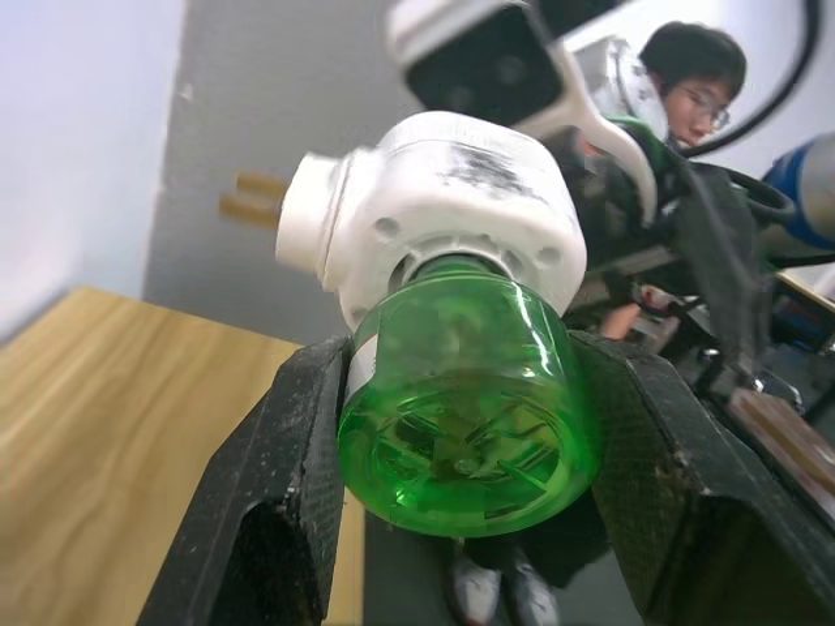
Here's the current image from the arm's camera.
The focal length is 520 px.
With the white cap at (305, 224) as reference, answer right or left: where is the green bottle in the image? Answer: right
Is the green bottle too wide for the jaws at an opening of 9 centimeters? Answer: no
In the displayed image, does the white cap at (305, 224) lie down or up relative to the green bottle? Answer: up
